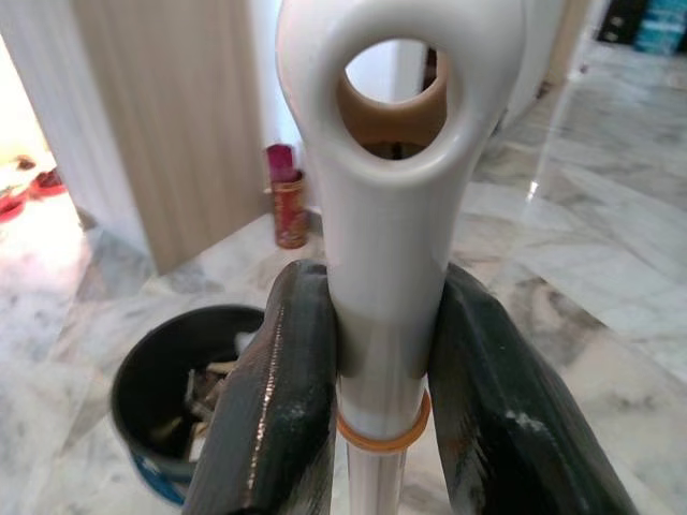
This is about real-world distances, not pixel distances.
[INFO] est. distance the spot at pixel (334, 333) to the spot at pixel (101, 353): 109.7 centimeters
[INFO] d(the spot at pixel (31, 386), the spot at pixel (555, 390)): 114.5 centimeters
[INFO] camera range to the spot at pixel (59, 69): 92.6 centimeters
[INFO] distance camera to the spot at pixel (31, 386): 92.4 centimeters
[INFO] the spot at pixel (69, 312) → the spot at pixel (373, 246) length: 125.0 centimeters
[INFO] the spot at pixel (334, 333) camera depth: 7.4 centimeters
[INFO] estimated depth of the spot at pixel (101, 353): 99.1 centimeters
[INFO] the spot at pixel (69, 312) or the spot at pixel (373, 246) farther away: The spot at pixel (69, 312)
